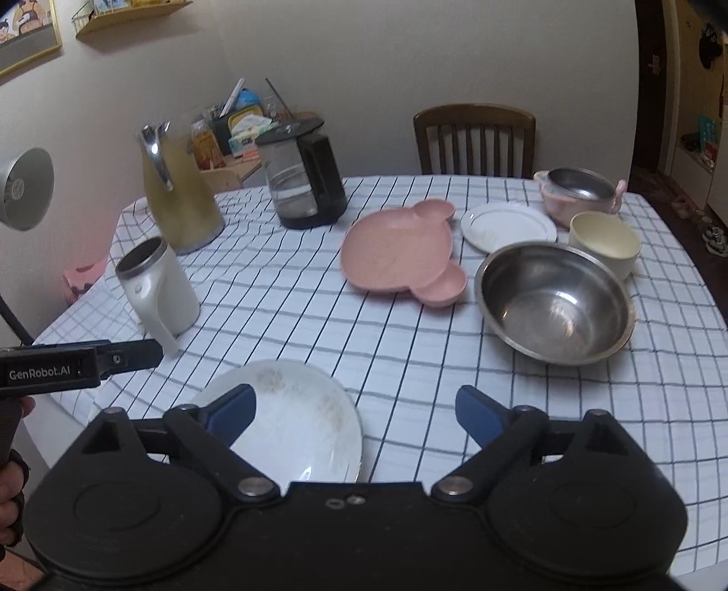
So which is further, the yellow-green thermos jug located at (180, 195) or the cream bowl located at (603, 240)?
Answer: yellow-green thermos jug
Quick check: how far is the white steel-lined mug located at (157, 291) from the pink bear-shaped plate located at (396, 250)? Use cm. Leave out the unit.
Answer: 35.4
Let me know the depth of the pink bear-shaped plate located at (396, 250). Use cm. Leave out the unit.
Answer: 51.4
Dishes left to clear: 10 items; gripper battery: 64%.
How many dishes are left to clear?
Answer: 10 items
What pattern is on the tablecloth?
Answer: Grid
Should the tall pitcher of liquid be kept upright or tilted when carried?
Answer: Upright
Give me the depth of point (201, 92). Use cm. Leave out the unit.
Answer: 102.9
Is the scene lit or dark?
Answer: Lit
